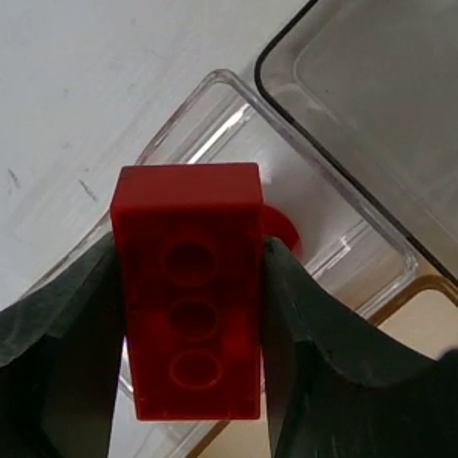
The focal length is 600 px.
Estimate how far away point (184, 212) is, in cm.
12.6
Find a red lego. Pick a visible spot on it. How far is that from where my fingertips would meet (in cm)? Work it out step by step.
Where the fingertips would meet: at (193, 250), depth ≈ 14.9 cm
Red lego: at (184, 219), depth ≈ 12.7 cm
Forward = object depth − fingertip depth = 12.7 − 14.9 = -2.2 cm
Right of the fingertips ≈ -0.1 cm
Down from the fingertips ≈ -0.9 cm
Straight-line distance = √(forward² + right² + down²) = √((-2.2)² + (-0.1)² + (-0.9)²) = 2.4 cm
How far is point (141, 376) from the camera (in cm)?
14.5
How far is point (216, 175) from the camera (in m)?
0.137
